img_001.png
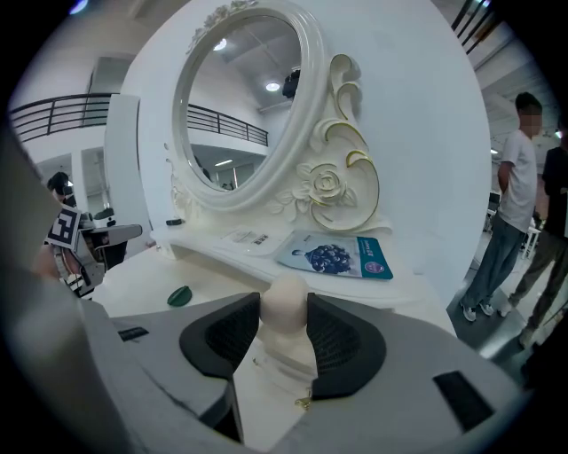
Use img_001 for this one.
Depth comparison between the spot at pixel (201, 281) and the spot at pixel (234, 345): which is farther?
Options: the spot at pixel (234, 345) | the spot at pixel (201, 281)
the spot at pixel (201, 281)
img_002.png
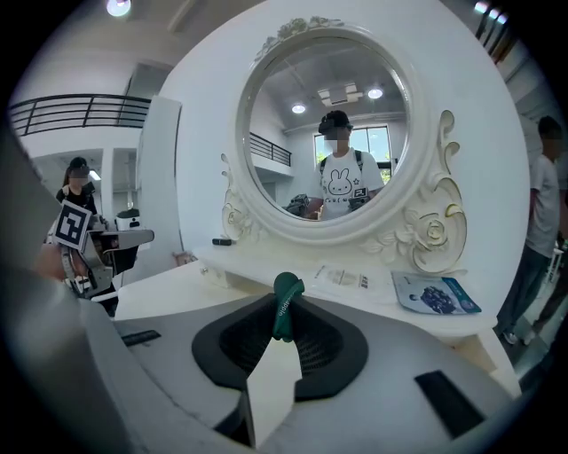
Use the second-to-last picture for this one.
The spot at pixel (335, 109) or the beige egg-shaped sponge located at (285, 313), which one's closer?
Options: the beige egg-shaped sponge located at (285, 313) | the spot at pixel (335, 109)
the beige egg-shaped sponge located at (285, 313)
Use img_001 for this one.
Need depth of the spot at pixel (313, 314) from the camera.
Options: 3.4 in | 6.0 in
3.4 in
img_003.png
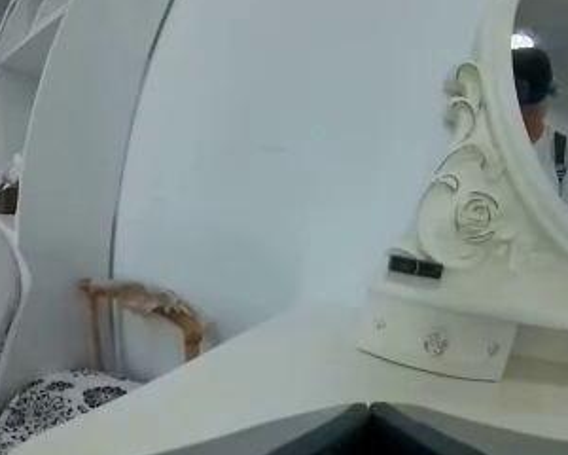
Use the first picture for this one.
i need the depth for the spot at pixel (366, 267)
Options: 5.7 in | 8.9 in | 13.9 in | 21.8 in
5.7 in
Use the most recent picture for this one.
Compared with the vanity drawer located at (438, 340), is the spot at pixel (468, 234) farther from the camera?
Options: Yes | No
Yes
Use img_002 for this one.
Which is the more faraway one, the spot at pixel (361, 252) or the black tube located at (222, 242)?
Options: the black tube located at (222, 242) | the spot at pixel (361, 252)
the black tube located at (222, 242)
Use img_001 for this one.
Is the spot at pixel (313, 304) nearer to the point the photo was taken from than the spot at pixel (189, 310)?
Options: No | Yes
No
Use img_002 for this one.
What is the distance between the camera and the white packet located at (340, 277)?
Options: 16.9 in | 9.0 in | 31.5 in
9.0 in
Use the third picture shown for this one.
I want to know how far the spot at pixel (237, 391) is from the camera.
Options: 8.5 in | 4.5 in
8.5 in
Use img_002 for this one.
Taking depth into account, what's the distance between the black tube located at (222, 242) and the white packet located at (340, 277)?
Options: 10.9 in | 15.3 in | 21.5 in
15.3 in
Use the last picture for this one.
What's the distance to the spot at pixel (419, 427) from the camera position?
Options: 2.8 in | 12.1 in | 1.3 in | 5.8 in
2.8 in
